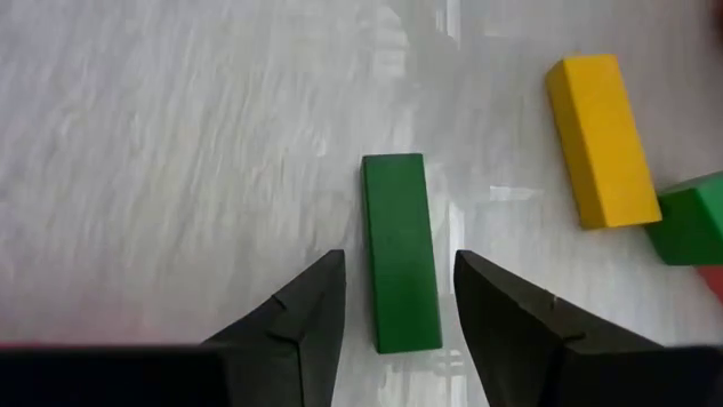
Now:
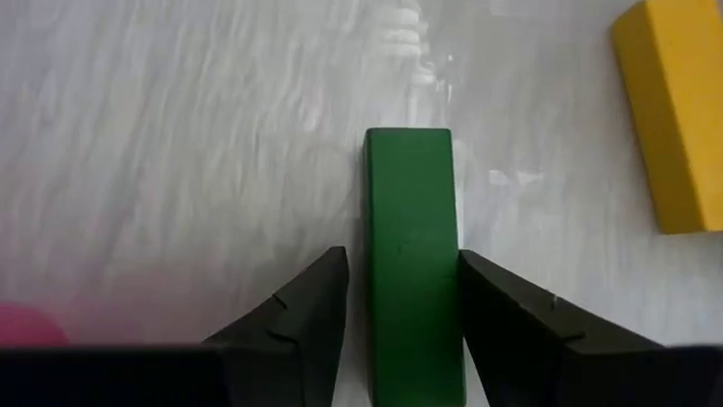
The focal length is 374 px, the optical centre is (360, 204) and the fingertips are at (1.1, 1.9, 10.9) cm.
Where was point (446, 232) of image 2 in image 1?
[419, 228]
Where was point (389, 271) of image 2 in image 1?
[384, 255]
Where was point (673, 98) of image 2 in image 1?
[584, 132]
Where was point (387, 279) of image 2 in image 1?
[383, 260]
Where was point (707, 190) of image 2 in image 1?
[608, 197]
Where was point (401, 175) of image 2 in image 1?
[386, 187]
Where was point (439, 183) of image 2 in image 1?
[413, 193]
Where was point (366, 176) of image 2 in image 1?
[363, 192]
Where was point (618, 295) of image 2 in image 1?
[552, 275]
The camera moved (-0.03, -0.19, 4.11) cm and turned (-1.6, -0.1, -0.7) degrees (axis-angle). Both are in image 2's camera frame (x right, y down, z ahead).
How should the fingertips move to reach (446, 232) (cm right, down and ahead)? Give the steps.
Match in image 1: (419, 228)
Lens distortion: small
With the camera's turn undone = (419, 228) rotated by (1.6, 0.1, 0.7) degrees = (419, 218)
Disparity in x = 419 − 446 = -27 px
Pixels from centre = 419 − 360 = 59 px
Depth = (focal length × move right − pixels from centre × move ahead) / disparity = (374 × (-0.03) − 59 × 4.11) / (-27) = (-11.22 − 242.49) / (-27) = -253.71 / (-27) = 9.4 cm
Right of the camera = (x − centre x) × depth / focal length = (446 − 360) × 9.4 / 374 = 2.2 cm
Down from the camera = (y − centre y) × depth / focal length = (232 − 204) × 9.4 / 374 = 0.7 cm
From the fingertips = (right, down, depth) − fingertips = (2.2, 0.7, 9.4) − (1.1, 1.9, 10.9) = (1.1, -1.2, -1.5) cm
Would closing now pinch that exact spot? maybe
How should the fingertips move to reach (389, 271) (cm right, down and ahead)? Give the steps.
Match in image 1: (384, 255)
Lens distortion: small
With the camera's turn undone = (384, 255) rotated by (1.6, 0.1, 0.7) degrees = (384, 245)
Disparity in y = 245 − 271 = -26 px
Pixels from centre = 245 − 204 = 41 px
Depth = (focal length × move down − pixels from centre × move ahead) / disparity = (374 × (-0.19) − 41 × 4.11) / (-26) = (-71.06 − 168.51) / (-26) = -239.57 / (-26) = 9.2 cm
Right of the camera = (x − centre x) × depth / focal length = (389 − 360) × 9.2 / 374 = 0.7 cm
Down from the camera = (y − centre y) × depth / focal length = (271 − 204) × 9.2 / 374 = 1.6 cm
From the fingertips = (right, down, depth) − fingertips = (0.7, 1.6, 9.2) − (1.1, 1.9, 10.9) = (-0.4, -0.3, -1.7) cm
Would closing now pinch that exact spot? yes
